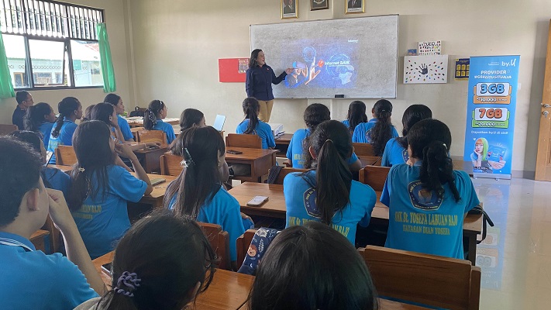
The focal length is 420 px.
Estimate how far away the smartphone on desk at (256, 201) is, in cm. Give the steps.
Opposite edges: (248, 201), (267, 201)
Physical size ≈ 11.3 cm
Apparent size = 267 - 248 = 19 px
Depth = focal length * physical size / apparent size = 420 * 11.3 / 19 = 249.8 cm
